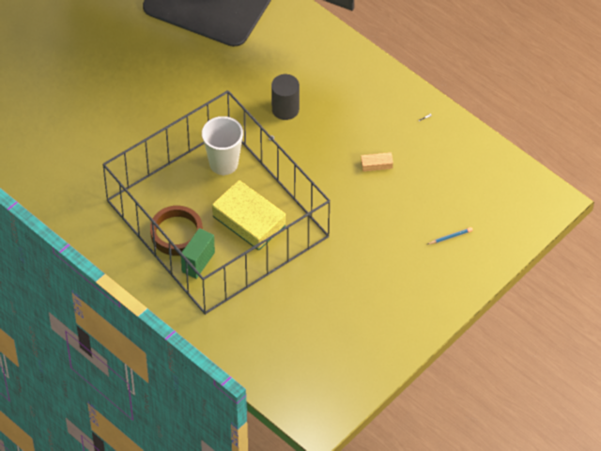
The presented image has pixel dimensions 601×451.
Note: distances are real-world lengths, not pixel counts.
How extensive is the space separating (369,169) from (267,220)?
0.768 feet

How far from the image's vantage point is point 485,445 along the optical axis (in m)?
4.771

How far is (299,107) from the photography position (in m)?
4.381

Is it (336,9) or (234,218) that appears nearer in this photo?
(234,218)

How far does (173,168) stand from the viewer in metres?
4.316

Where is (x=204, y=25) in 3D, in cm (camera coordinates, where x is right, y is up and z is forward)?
(-18.4, 38.2, 449.4)

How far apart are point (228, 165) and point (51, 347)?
1.779 feet

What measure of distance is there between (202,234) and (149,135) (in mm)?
288

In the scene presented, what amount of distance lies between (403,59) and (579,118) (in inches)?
16.72

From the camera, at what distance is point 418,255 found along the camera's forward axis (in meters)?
4.210

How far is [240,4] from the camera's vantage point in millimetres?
4525

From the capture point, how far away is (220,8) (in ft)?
14.822

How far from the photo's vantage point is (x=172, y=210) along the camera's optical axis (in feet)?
13.903

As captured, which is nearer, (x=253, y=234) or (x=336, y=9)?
(x=253, y=234)

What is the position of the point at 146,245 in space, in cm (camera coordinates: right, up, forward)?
(-27.8, -3.6, 421.4)

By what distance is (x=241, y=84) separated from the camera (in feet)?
14.526
